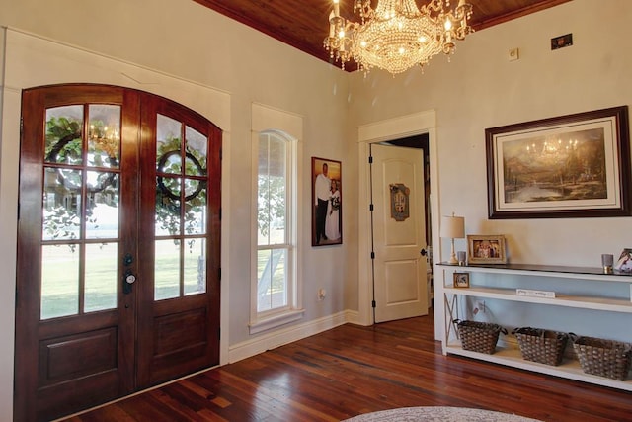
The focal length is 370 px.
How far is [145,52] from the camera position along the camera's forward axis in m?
3.12

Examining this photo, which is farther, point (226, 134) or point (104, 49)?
point (226, 134)

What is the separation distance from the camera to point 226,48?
373cm

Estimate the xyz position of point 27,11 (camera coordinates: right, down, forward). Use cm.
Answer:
(-198, -137, 254)

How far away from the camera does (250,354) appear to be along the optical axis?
3.79 m

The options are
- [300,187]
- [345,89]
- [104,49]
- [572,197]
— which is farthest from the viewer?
[345,89]

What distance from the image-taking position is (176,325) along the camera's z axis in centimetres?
325

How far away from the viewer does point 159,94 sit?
3174 millimetres

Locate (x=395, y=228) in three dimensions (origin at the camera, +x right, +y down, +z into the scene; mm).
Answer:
(1119, 250, 5203)

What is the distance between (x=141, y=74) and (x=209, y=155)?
87cm

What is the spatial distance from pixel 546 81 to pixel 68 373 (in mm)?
4795

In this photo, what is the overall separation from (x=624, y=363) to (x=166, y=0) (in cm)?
483

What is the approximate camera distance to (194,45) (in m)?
3.46

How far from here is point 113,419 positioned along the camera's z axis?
259 cm

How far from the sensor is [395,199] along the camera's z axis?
524 centimetres

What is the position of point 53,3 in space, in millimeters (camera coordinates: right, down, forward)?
(-1879, -1486, 2650)

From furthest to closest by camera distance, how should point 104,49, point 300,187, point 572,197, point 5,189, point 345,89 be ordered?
point 345,89, point 300,187, point 572,197, point 104,49, point 5,189

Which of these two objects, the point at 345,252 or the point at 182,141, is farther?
the point at 345,252

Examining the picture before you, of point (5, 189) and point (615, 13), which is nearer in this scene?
point (5, 189)

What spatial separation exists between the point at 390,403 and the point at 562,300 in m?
1.72

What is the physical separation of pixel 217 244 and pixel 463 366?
8.55 ft

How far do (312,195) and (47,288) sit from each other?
2.82 metres

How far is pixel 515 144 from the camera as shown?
3.77m
